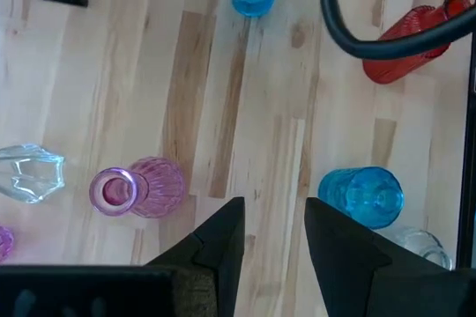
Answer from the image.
the pink vase at (137, 187) less than 20 centimetres from the end effector fingertips
A. No
B. Yes
B.
